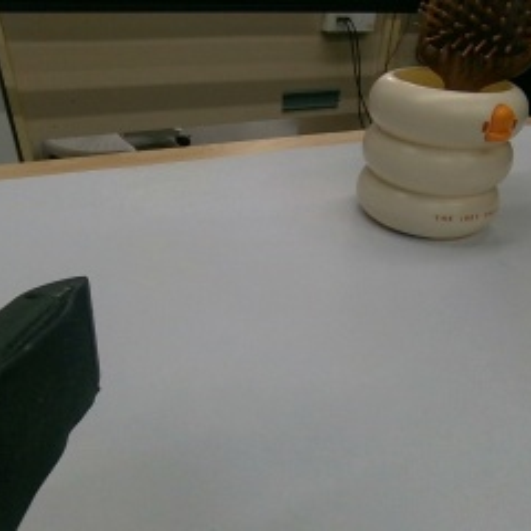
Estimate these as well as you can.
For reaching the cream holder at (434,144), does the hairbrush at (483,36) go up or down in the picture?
down
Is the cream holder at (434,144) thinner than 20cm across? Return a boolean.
true
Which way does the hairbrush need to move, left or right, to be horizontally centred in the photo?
left
